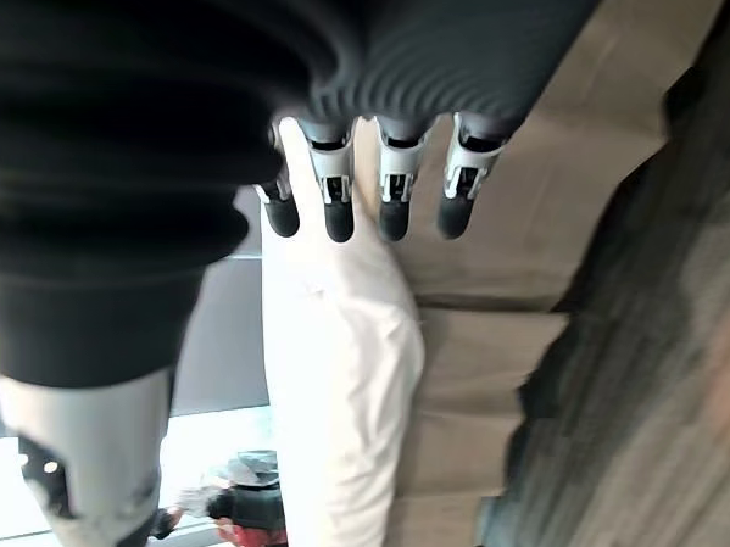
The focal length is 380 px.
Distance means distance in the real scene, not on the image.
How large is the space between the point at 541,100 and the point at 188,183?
1.700 feet

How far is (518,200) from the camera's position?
53.7cm

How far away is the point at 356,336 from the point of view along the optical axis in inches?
21.29

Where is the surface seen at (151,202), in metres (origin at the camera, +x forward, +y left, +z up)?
(0.060, 0.034, 0.011)

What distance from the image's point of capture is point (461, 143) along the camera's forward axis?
0.118 metres

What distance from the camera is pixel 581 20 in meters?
0.071

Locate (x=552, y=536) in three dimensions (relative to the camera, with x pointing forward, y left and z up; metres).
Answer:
(0.904, -0.448, -0.630)

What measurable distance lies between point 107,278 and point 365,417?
568mm

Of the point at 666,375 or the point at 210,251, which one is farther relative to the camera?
the point at 666,375

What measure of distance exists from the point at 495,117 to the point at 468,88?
16 mm

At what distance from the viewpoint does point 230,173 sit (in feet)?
0.216

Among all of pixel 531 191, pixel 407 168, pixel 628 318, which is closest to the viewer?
pixel 407 168

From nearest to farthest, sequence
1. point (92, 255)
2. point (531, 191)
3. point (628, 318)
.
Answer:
1. point (92, 255)
2. point (531, 191)
3. point (628, 318)

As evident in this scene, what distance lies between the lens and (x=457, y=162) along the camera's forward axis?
127 mm

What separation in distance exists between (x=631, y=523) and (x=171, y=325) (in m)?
0.970

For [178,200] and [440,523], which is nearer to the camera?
[178,200]

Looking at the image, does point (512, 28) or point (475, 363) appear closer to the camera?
point (512, 28)

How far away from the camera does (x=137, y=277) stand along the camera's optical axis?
2.46 inches

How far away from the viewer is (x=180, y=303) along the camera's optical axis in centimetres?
7.2

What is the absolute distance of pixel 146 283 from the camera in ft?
0.213

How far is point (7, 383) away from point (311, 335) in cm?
53.0

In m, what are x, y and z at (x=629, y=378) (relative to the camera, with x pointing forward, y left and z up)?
(0.716, -0.480, -0.192)

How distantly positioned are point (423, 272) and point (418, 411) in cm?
25.5
